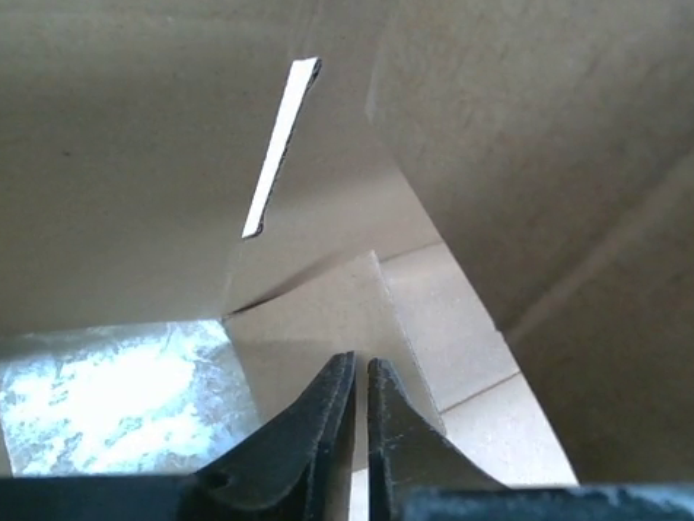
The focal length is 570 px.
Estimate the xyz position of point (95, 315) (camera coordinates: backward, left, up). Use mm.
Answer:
(-160, 69, -15)

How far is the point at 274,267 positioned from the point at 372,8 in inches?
3.54

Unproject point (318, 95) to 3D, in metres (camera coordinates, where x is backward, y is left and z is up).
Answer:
(-0.099, 0.005, 0.028)

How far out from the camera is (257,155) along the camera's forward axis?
10.9 cm

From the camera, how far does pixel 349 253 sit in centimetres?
17.4

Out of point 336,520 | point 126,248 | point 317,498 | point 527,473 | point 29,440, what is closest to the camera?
point 317,498

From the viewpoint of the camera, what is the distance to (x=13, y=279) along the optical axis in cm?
12.9

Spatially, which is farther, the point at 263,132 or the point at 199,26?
the point at 263,132

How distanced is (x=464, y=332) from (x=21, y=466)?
0.143m

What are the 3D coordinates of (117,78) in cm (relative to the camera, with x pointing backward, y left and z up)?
(-8.2, 3.2, 2.5)

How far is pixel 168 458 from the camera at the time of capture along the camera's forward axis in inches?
6.51

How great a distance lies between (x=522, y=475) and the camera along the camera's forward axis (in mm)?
198

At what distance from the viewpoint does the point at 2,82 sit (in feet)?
0.253

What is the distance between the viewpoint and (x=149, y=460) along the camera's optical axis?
0.164m

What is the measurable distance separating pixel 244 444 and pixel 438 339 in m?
0.124

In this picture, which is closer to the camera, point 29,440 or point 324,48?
point 324,48

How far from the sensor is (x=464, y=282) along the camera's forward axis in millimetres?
215

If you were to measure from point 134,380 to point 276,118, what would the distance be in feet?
0.339

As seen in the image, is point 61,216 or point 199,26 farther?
point 61,216

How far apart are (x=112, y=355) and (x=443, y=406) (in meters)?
0.108

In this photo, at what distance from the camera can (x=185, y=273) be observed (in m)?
0.148

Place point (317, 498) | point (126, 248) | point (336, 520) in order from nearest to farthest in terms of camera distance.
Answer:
point (317, 498) < point (336, 520) < point (126, 248)
